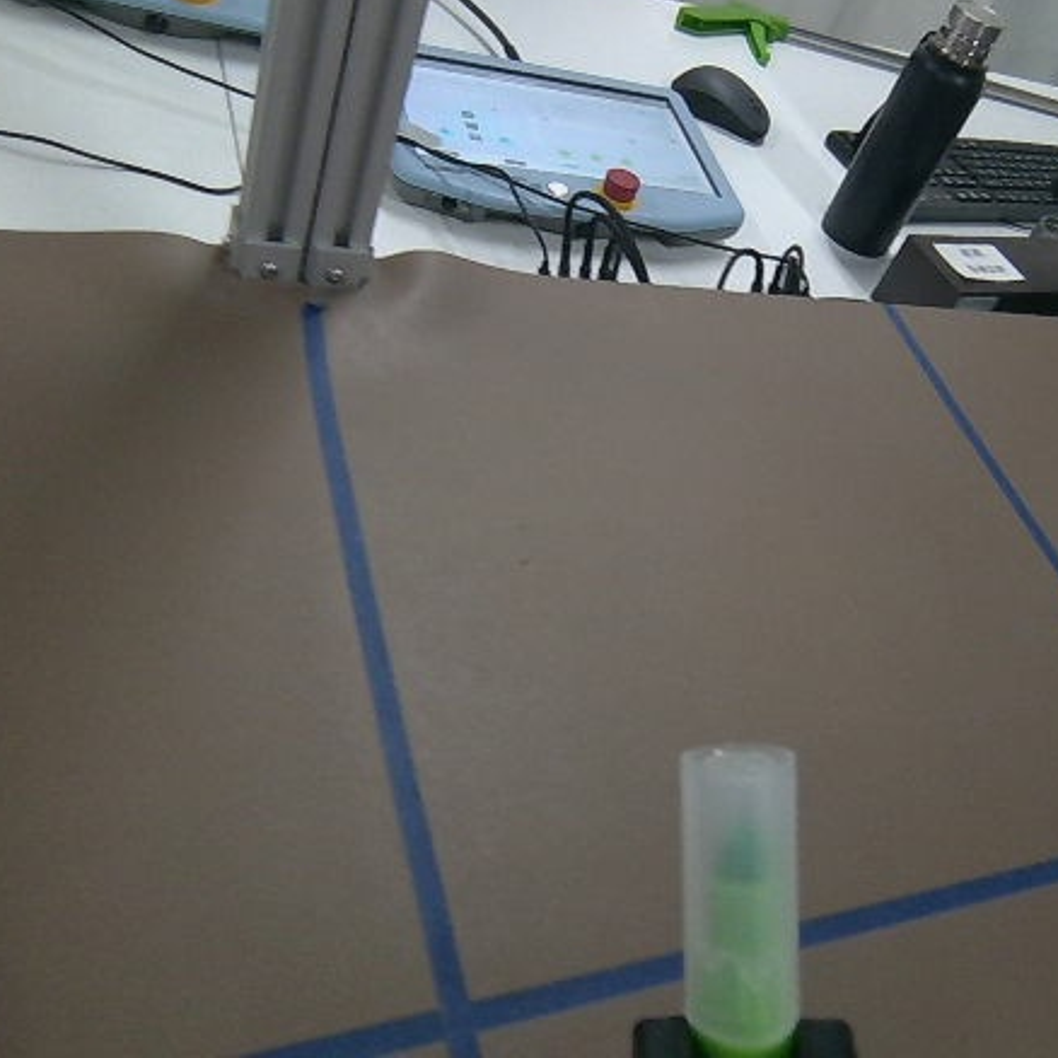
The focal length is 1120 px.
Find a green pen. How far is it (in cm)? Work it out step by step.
Position in the image: (737, 786)
Opposite edges: (685, 901), (796, 900)
Size in pixels = √((796 - 685)² + (901 - 900)²) = 111 px
Physical size ≈ 1.5 cm
Distance = focal length × physical size / size in pixels = 1120 × 1.5 / 111 = 15.1 cm
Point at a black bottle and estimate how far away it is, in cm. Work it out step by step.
Position in the image: (940, 80)
Opposite edges: (843, 244), (985, 8)
Size in pixels = √((985 - 843)² + (244 - 8)²) = 275 px
Physical size ≈ 22.9 cm
Distance = focal length × physical size / size in pixels = 1120 × 22.9 / 275 = 93.3 cm
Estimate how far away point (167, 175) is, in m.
0.78
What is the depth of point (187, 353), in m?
0.52
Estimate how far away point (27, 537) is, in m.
0.43
